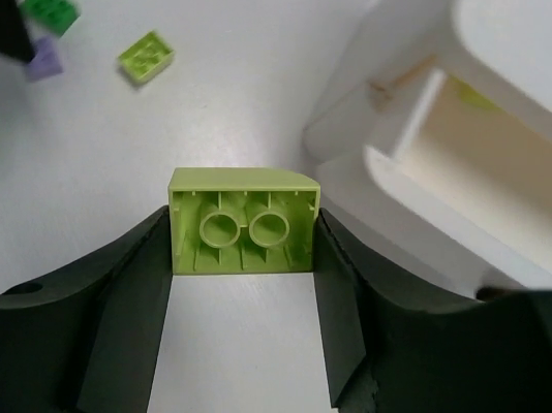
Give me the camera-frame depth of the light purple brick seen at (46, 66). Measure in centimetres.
~37.8 centimetres.
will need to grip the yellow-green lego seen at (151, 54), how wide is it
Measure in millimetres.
~36 millimetres.
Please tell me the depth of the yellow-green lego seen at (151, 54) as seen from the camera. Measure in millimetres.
~405 millimetres.
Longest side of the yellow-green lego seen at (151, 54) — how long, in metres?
~0.051 metres.
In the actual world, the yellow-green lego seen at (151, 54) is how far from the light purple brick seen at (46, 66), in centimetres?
~9.8 centimetres.
